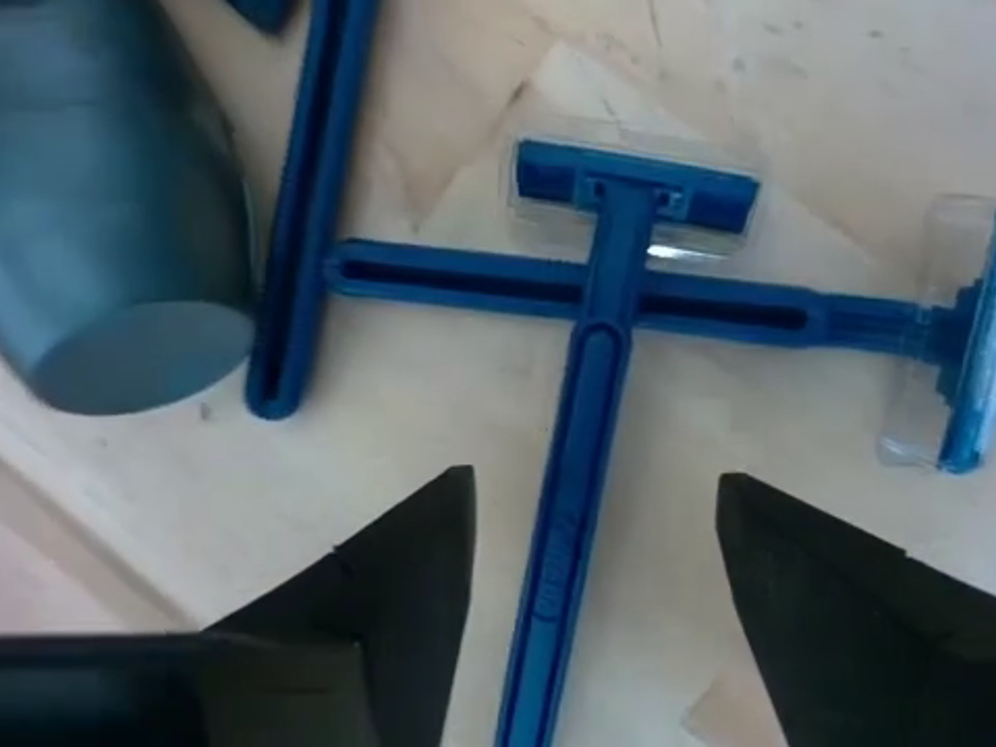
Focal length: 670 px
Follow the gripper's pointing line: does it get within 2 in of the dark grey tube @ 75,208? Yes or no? No.
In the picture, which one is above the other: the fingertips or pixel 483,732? The fingertips.
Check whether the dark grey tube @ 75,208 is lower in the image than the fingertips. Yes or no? No.
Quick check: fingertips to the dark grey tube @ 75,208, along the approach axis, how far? 1.6 cm.
